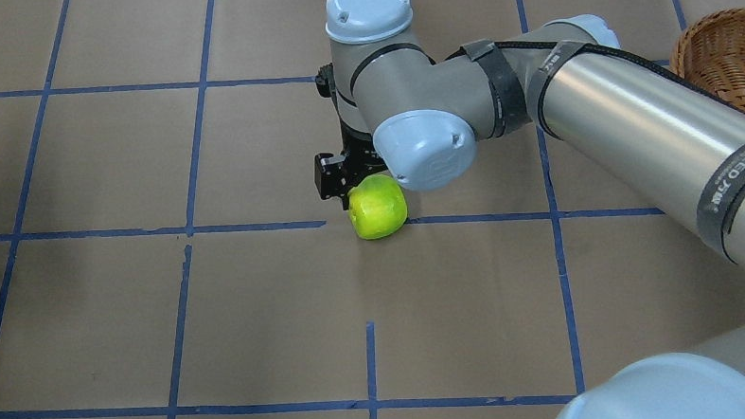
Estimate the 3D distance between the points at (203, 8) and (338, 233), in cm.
45.4
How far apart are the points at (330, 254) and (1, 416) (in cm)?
44.7
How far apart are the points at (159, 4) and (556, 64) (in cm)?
75.2
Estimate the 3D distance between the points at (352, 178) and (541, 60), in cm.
31.7
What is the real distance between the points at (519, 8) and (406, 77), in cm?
55.9
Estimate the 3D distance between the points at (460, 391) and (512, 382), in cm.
6.3
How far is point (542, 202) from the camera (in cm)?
88.3
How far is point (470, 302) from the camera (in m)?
0.831
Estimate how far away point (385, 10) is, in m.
0.560
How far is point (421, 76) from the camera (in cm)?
54.9
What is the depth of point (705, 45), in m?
0.923
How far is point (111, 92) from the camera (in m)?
0.996
